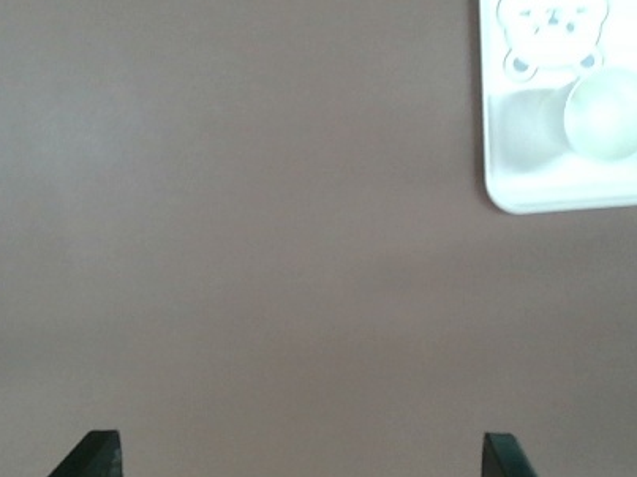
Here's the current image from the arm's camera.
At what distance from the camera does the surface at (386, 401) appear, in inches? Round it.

23 inches.

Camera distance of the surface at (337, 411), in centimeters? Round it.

59 centimeters.

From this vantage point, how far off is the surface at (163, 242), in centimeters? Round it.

56 centimeters.

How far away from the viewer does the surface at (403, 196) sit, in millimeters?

558 millimeters.

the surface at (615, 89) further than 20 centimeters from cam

Yes.

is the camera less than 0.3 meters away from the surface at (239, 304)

No.

